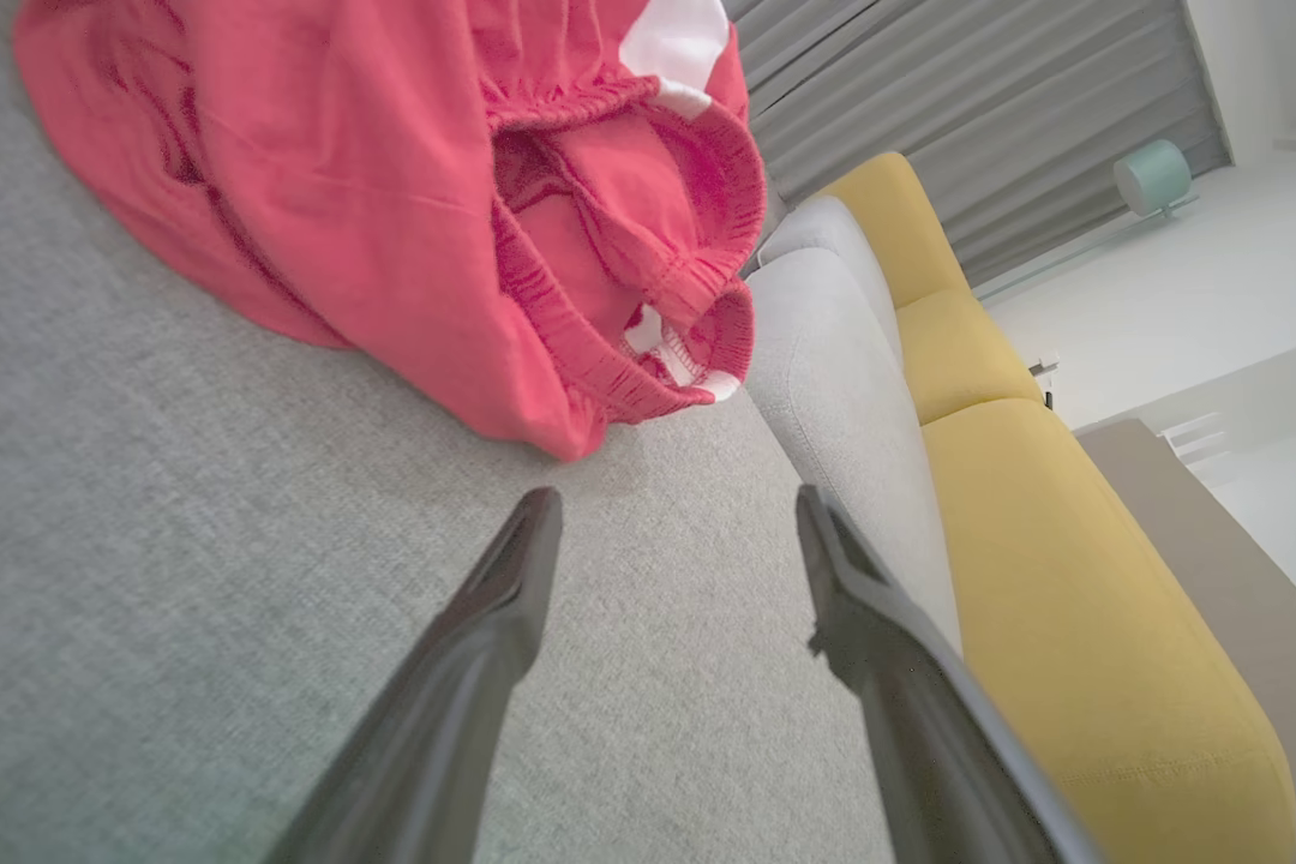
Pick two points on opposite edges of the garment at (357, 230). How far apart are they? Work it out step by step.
Physical size ≈ 16.3 cm
Edges: (129, 230), (760, 230)
Apparent size = 760 - 129 = 631 px
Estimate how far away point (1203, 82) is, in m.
2.732
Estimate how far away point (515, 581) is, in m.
0.079
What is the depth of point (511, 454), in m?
0.182
